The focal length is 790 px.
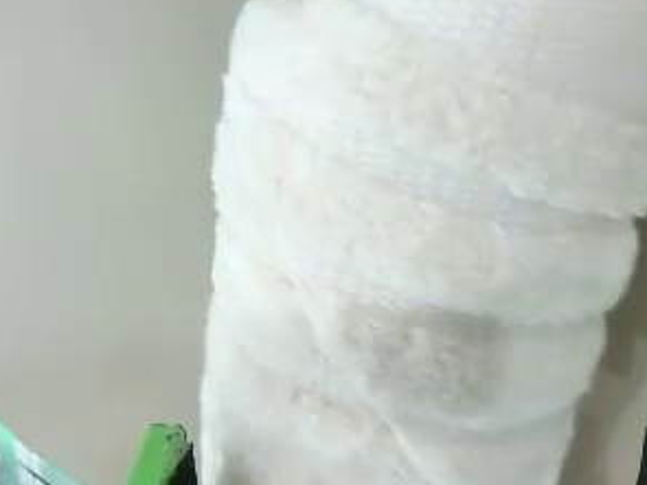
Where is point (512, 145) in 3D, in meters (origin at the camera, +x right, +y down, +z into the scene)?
(0.024, -0.013, 0.100)

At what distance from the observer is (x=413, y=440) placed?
0.393 ft

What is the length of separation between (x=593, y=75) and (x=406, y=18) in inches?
0.99

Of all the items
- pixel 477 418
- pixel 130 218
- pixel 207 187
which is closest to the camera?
pixel 477 418

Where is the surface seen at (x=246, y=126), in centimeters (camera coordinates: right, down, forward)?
(-1.1, -1.6, 10.8)

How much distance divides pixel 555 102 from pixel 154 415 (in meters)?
0.209

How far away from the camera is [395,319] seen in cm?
11.1

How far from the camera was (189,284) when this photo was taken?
0.236 m

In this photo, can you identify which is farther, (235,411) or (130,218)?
(130,218)

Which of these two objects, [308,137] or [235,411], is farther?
[235,411]

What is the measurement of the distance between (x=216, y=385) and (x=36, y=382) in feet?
0.665

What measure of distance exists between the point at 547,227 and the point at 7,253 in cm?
24.2

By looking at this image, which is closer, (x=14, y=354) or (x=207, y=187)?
(x=207, y=187)

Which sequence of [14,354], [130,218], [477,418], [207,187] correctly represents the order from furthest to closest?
[14,354] → [130,218] → [207,187] → [477,418]

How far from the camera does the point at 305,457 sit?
0.423 feet

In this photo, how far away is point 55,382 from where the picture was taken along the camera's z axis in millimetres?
303

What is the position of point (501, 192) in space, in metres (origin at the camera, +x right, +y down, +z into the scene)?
(0.023, -0.007, 0.103)

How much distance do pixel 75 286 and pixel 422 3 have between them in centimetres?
20.8

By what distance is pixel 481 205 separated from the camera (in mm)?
103

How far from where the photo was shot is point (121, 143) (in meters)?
0.234

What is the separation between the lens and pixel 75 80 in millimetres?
237

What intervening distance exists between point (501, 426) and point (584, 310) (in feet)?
0.074

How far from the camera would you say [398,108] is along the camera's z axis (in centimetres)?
9.9
